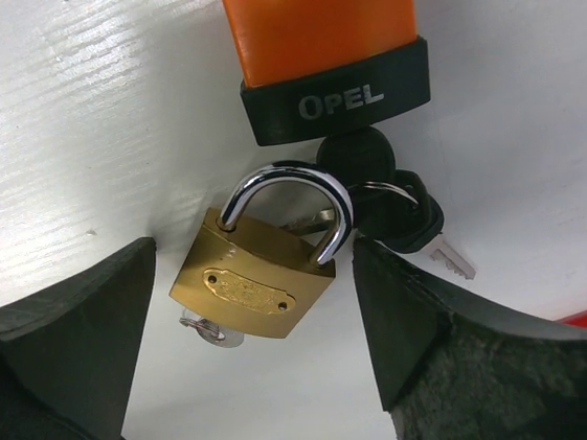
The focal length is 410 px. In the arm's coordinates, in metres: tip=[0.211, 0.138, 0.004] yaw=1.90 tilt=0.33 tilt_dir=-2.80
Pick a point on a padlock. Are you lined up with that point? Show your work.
Padlock: pixel (250, 277)
Spot straight below the gripper: (254, 244)
Offset right in the picture ~ 0.000 m
Offset up in the picture ~ 0.002 m
Picture right, in the arm's axes = (cos(yaw), sin(yaw)) = (cos(1.90), sin(1.90)) = (-0.323, 0.946)
Picture up, in the arm's axes = (-sin(yaw), cos(yaw)) = (-0.946, -0.323)
Move = offset right * picture right + offset up * picture up = 0.000 * (-0.323, 0.946) + 0.002 * (-0.946, -0.323) = (-0.002, -0.001) m
New position = tip + move = (0.211, 0.138) + (-0.002, -0.001) = (0.209, 0.137) m
Distance to move = sqrt((-0.002)**2 + (-0.001)**2) = 0.002 m
Lined up (within 0.02 m)? 0.002 < 0.02, so yes
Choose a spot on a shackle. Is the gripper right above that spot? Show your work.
Shackle: pixel (309, 174)
Spot straight below the gripper: (254, 244)
Offset right in the picture ~ 0.015 m
Offset up in the picture ~ 0.039 m
Picture right, in the arm's axes = (cos(yaw), sin(yaw)) = (cos(1.90), sin(1.90)) = (-0.323, 0.946)
Picture up, in the arm's axes = (-sin(yaw), cos(yaw)) = (-0.946, -0.323)
Move = offset right * picture right + offset up * picture up = 0.015 * (-0.323, 0.946) + 0.039 * (-0.946, -0.323) = (-0.042, 0.002) m
New position = tip + move = (0.211, 0.138) + (-0.042, 0.002) = (0.169, 0.140) m
Distance to move = sqrt((-0.042)**2 + 0.002**2) = 0.042 m
Lined up (within 0.02 m)? 0.042 >= 0.02, so no
